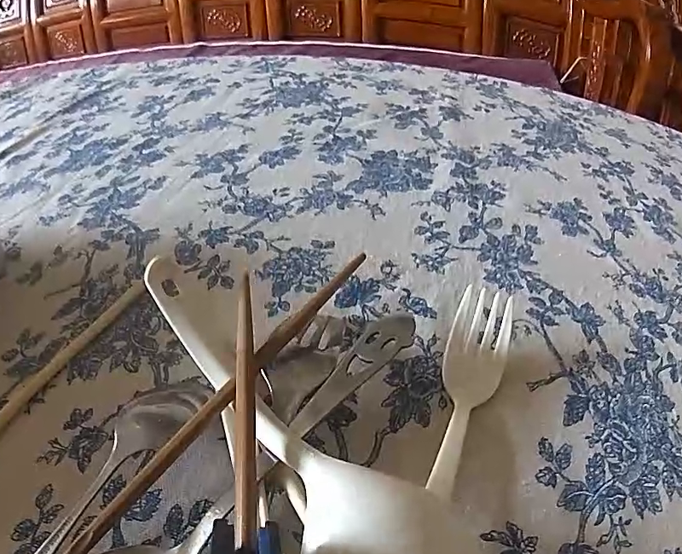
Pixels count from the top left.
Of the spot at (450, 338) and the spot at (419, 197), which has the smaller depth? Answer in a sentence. Of the spot at (450, 338) and the spot at (419, 197), the shallower in depth is the spot at (450, 338).
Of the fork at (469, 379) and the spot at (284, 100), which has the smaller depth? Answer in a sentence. Of the fork at (469, 379) and the spot at (284, 100), the shallower in depth is the fork at (469, 379).
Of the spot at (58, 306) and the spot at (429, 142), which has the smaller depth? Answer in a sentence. Of the spot at (58, 306) and the spot at (429, 142), the shallower in depth is the spot at (58, 306).
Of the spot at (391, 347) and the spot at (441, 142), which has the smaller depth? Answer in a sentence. Of the spot at (391, 347) and the spot at (441, 142), the shallower in depth is the spot at (391, 347).
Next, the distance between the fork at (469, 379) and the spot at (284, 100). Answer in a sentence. Measured point to point, the fork at (469, 379) and the spot at (284, 100) are 0.330 meters apart.
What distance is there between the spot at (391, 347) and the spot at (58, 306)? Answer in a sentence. The Euclidean distance from the spot at (391, 347) to the spot at (58, 306) measures 0.160 meters.
